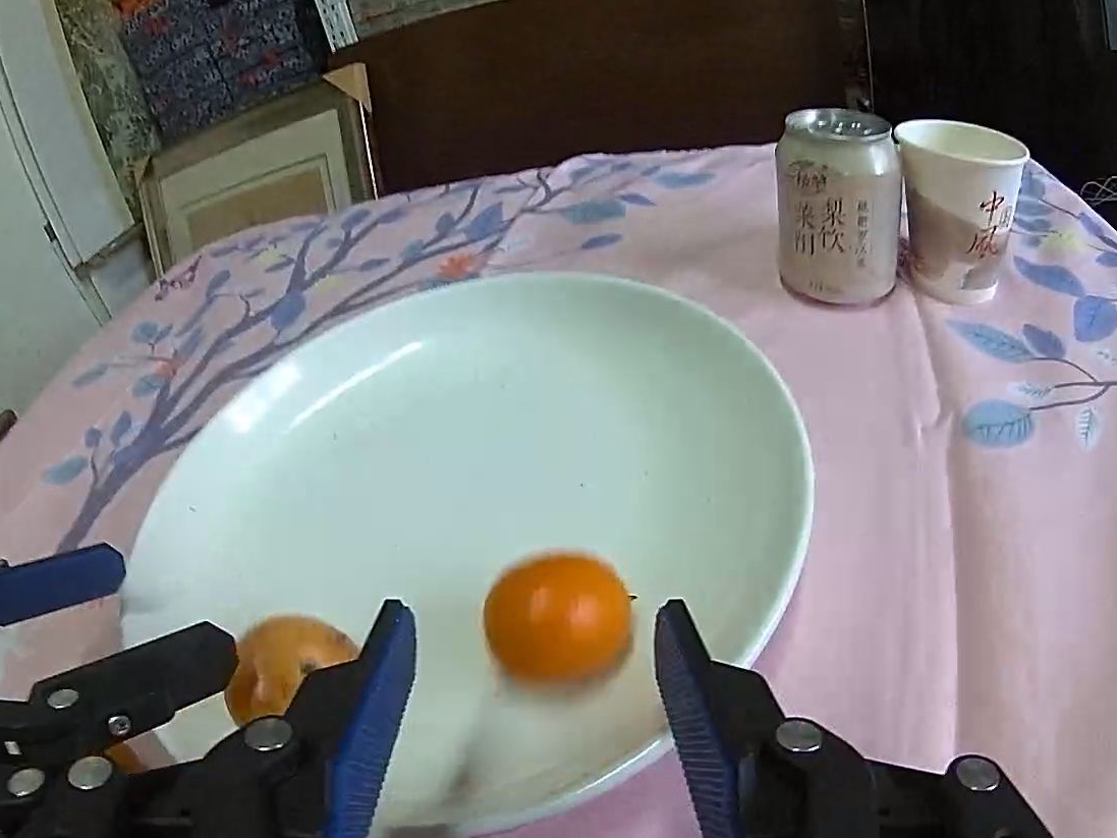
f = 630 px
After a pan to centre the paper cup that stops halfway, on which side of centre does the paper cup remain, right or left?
Right

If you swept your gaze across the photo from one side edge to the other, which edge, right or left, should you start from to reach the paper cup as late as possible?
Left

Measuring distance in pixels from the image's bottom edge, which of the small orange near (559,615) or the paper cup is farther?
The paper cup

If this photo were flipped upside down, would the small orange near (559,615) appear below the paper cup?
No

